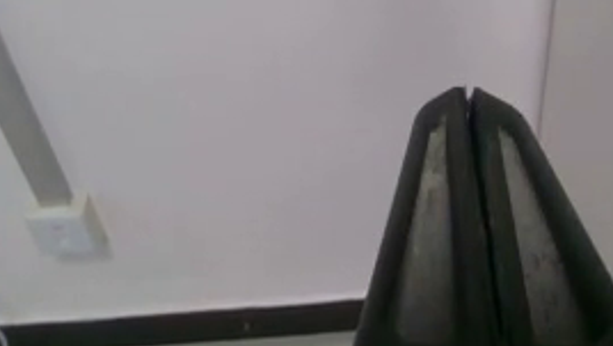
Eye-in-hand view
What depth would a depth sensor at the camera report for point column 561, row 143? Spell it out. Six hundred nine millimetres.
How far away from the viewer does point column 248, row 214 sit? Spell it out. Seven hundred sixty-nine millimetres.
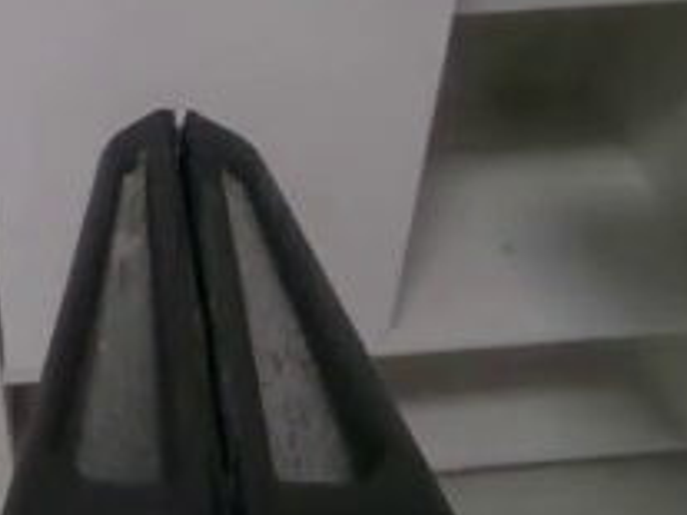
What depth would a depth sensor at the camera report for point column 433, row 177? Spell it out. Six hundred ninety-eight millimetres.
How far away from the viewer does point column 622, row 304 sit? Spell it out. Six hundred forty-six millimetres.
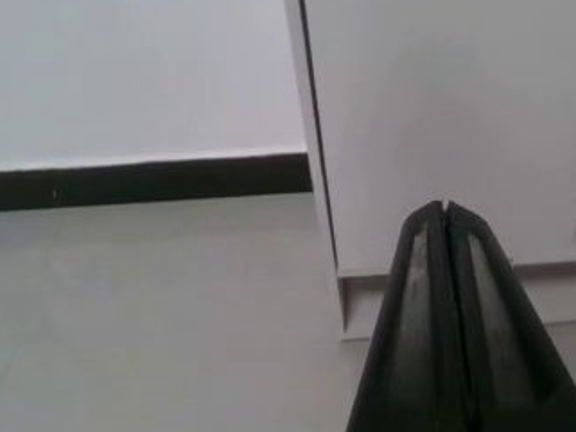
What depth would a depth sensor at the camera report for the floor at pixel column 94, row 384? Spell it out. Five hundred ninety-seven millimetres.
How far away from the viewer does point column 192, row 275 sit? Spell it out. Six hundred fifty-six millimetres.
